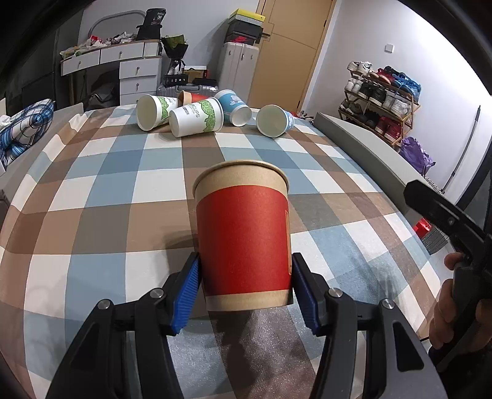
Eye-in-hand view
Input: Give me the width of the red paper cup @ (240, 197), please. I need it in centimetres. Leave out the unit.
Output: 5.2
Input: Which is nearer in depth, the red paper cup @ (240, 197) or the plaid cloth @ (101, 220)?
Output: red paper cup
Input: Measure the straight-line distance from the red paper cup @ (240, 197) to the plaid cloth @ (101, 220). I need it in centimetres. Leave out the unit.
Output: 15.1
